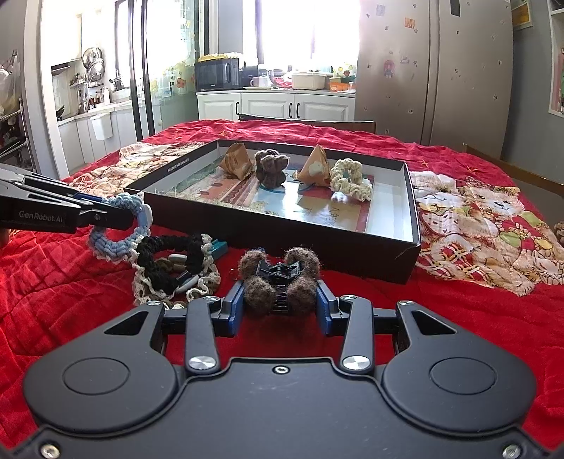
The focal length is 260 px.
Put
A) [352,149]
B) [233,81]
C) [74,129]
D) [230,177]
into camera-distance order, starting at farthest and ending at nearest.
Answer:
[74,129] → [233,81] → [352,149] → [230,177]

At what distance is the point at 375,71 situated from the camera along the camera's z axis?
116.3 cm

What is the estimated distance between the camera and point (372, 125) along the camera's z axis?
0.711m

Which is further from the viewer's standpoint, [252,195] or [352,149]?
[352,149]

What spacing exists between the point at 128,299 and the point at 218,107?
2.135 metres

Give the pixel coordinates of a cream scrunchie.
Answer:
(351,180)

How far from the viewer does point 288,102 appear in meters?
1.787

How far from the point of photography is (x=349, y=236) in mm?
195

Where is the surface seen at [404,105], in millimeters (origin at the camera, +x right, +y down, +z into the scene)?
(661, -628, 1196)

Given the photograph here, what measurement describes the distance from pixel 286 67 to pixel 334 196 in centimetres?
212.9

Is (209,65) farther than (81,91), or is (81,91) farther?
(81,91)

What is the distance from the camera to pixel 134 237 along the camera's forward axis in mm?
197

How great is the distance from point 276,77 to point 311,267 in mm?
2177

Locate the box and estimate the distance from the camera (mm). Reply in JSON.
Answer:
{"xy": [282, 230], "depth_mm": 216}

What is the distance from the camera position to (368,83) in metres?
1.217

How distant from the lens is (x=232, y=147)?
0.369m

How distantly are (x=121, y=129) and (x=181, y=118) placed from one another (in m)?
0.850

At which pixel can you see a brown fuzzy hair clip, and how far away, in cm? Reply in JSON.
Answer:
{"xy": [279, 279], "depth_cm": 13.7}

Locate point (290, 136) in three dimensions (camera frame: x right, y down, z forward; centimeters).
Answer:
(2.3, -19.1, 56.5)

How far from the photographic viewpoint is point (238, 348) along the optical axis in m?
0.152
